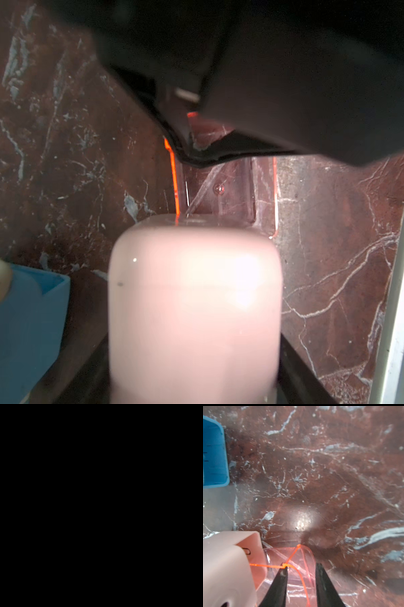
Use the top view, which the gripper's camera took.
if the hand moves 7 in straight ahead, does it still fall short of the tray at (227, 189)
nope

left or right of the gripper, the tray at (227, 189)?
That's right.

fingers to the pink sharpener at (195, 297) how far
1.7 in in a straight line.

